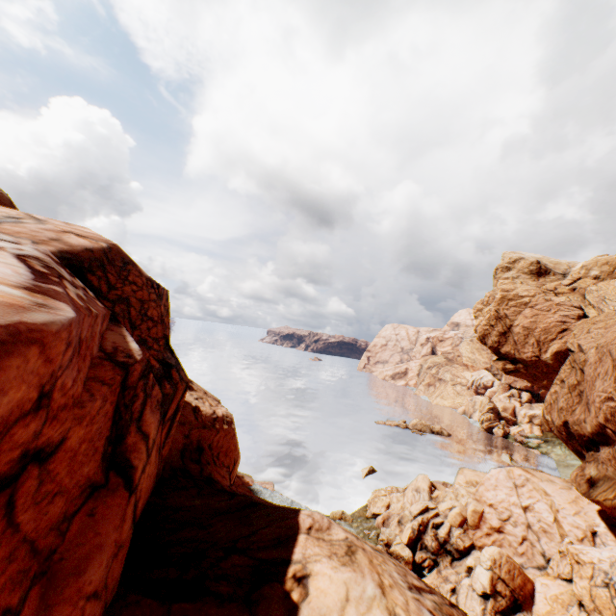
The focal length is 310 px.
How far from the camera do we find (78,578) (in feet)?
16.8

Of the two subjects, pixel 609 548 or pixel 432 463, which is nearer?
pixel 609 548

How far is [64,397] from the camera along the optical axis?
183 inches

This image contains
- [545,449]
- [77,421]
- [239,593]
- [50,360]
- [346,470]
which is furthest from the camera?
[545,449]

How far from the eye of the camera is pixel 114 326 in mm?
7977

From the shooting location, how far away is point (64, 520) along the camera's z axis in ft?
17.4

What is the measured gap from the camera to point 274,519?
30.5ft

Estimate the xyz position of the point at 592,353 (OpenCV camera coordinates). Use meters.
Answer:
(20.50, 3.30, 22.20)

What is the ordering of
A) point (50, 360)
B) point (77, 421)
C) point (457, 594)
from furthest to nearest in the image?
point (457, 594) → point (77, 421) → point (50, 360)

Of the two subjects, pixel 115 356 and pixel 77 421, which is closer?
pixel 77 421

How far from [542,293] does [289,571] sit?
208 ft

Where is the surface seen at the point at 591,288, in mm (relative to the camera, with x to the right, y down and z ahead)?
(45671, -3179, 49625)

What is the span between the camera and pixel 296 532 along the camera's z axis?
873 centimetres

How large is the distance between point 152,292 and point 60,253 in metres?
3.12

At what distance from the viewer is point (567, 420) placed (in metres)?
23.8

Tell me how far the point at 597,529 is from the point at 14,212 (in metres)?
39.0

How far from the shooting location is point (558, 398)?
25.8 metres

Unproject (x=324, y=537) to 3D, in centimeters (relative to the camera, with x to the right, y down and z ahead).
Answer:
(47, 646, 866)

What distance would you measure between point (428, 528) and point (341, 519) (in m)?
9.91

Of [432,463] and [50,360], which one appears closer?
[50,360]

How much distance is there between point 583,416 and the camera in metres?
21.5

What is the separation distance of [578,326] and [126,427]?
3418 centimetres

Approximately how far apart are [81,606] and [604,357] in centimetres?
2777
